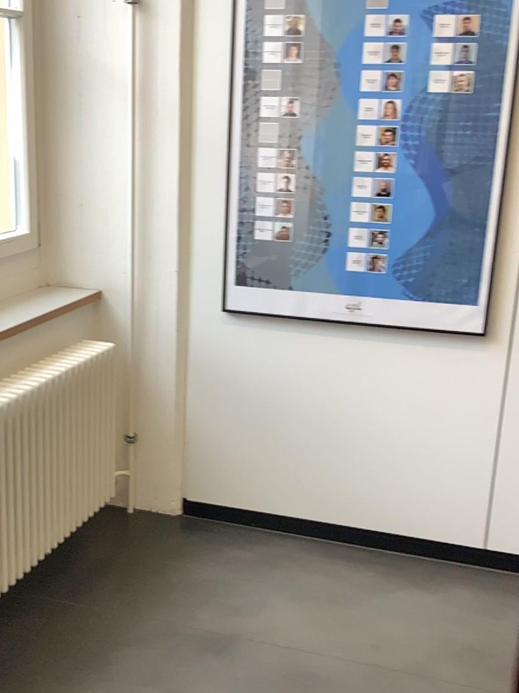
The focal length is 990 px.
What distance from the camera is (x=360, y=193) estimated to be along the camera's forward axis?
131 inches

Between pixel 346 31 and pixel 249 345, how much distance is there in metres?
1.11

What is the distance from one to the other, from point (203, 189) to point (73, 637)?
1585 millimetres

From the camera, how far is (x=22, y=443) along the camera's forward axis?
2951 millimetres

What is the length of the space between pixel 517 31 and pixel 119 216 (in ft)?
4.78

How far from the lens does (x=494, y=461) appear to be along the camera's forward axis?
11.3ft

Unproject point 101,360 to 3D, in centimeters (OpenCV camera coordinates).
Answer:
(-55, 5, 344)

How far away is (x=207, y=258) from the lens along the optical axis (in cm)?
355

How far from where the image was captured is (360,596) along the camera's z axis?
3309mm

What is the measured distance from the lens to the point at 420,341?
3415mm

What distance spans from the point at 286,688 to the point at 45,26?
236 centimetres

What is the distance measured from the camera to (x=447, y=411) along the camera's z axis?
3.45 metres

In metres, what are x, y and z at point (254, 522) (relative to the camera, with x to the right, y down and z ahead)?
(-0.02, 0.67, 3.75)

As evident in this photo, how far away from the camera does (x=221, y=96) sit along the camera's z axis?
340cm

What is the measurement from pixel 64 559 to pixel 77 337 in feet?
2.54

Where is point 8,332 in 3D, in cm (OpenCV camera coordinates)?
(-81, -5, 314)

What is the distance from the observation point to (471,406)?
11.2ft
